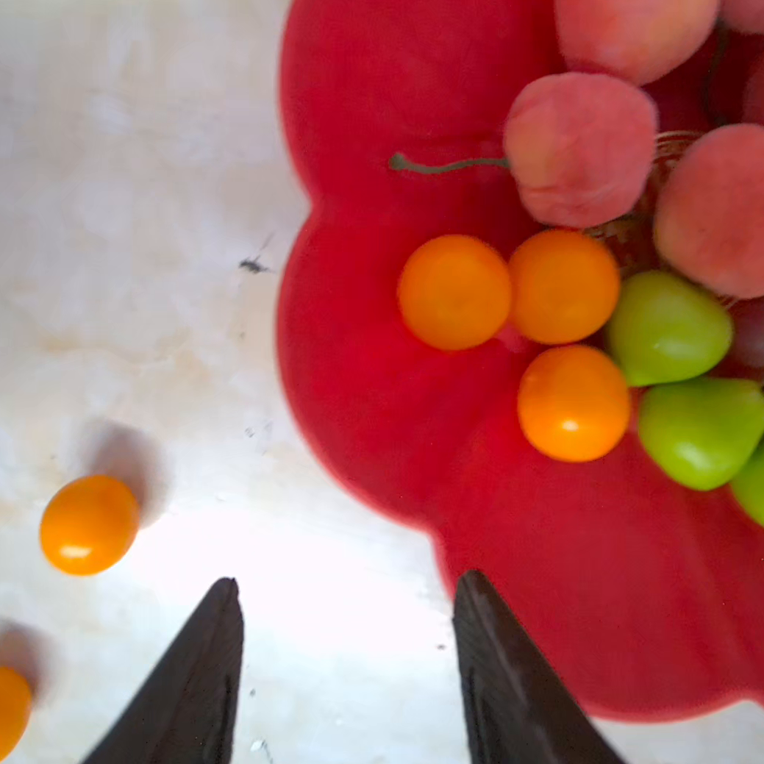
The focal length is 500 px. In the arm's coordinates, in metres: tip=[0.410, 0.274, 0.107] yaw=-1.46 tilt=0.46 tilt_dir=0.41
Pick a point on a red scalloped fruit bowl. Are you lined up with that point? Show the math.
Red scalloped fruit bowl: at (654, 626)
Going straight down, the gripper lands at: (364, 517)
Gap right in the image ≈ 0.080 m
Gap up in the image ≈ -0.031 m
Image right, in the arm's axes = (cos(yaw), sin(yaw)) = (cos(-1.46), sin(-1.46)) = (0.111, -0.994)
Image up, in the arm's axes = (-sin(yaw), cos(yaw)) = (0.994, 0.111)
Move = gap right × image right + gap up × image up = 0.080 × (0.111, -0.994) + (-0.031) × (0.994, 0.111) = (-0.022, -0.083) m
Goal = tip + move = (0.410, 0.274) + (-0.022, -0.083) = (0.388, 0.191) m
Distance to move = √((-0.022)² + (-0.083)²) = 0.086 m
Lined up (within 0.02 m)? 0.086 ≥ 0.02, so no
